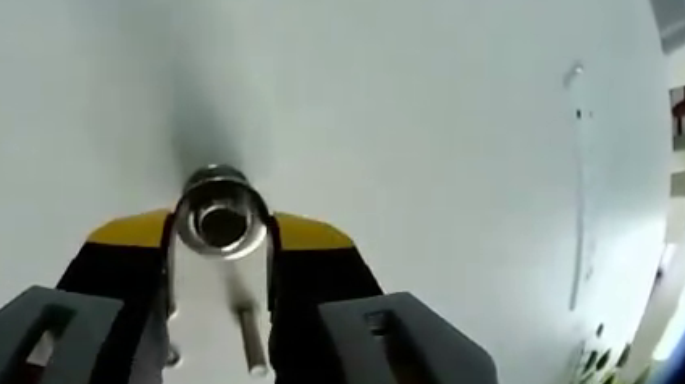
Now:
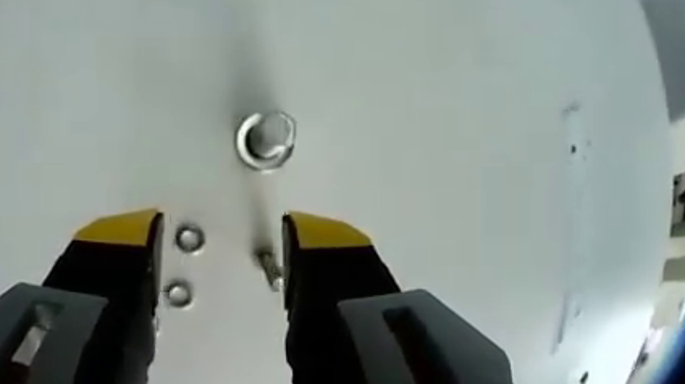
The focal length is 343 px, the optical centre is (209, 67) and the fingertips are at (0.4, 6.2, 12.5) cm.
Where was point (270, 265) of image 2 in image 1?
[250, 322]
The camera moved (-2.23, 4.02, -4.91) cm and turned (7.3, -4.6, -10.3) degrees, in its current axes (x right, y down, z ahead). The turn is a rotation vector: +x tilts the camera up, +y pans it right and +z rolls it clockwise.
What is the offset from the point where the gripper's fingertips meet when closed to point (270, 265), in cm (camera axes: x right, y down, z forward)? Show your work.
Same point in image 1: (250, 322)
Lens distortion: too large to triangulate
Estimated depth ≈ 17.8 cm
Right of the camera ≈ 3.6 cm
Down from the camera ≈ 11.8 cm
From the fingertips = (right, down, depth) − fingertips = (3.6, 11.8, 17.8) − (0.4, 6.2, 12.5) = (3.2, 5.6, 5.3) cm
Between the fingers? no
